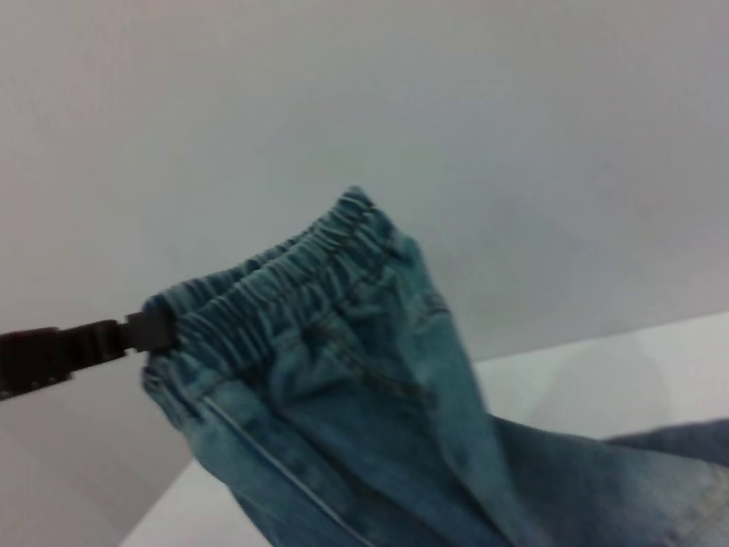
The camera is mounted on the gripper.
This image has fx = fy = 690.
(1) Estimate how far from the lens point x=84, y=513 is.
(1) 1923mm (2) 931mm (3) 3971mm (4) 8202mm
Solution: 2
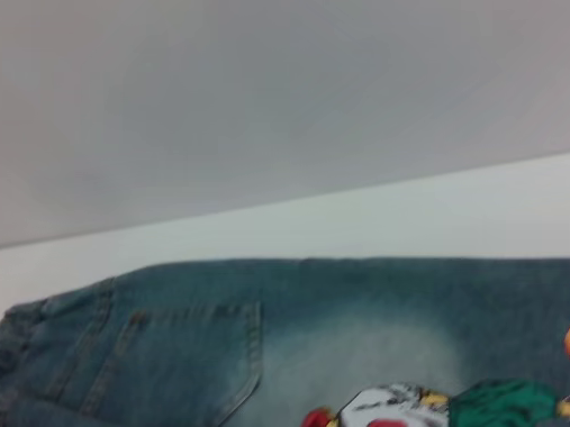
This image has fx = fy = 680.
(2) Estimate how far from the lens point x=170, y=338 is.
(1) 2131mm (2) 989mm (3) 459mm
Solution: 3
